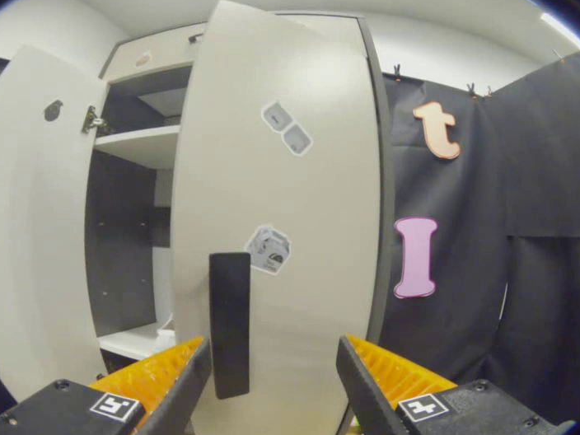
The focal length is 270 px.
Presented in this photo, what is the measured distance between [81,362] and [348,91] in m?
0.671

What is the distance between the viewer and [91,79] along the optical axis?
31.5 centimetres

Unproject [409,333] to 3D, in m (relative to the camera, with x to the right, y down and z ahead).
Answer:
(0.461, 0.476, 0.822)

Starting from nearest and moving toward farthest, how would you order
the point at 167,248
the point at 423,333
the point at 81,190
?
the point at 81,190 → the point at 167,248 → the point at 423,333

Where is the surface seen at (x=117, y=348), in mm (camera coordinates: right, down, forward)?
(-320, 272, 353)

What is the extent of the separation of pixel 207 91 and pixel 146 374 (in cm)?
30.7

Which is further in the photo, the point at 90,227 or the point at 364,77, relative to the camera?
the point at 90,227

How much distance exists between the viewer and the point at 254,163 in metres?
0.279

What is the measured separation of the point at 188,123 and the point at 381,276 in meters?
0.314

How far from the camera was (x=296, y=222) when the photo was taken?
291 millimetres

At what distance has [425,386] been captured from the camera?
77mm

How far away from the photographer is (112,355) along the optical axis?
38.4 centimetres

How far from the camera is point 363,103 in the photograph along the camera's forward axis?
324 millimetres

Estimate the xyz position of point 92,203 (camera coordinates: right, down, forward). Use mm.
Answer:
(-369, -39, 394)

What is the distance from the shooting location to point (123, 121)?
1.484 feet

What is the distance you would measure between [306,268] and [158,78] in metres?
0.484

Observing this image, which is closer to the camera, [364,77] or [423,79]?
[364,77]

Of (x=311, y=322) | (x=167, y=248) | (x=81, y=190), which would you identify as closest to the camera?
(x=311, y=322)

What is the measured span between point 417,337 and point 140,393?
1021mm

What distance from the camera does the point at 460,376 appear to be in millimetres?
764

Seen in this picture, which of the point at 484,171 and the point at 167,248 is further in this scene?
the point at 484,171

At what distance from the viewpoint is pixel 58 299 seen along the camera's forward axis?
0.925 ft

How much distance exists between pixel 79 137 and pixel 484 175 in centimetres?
124.1
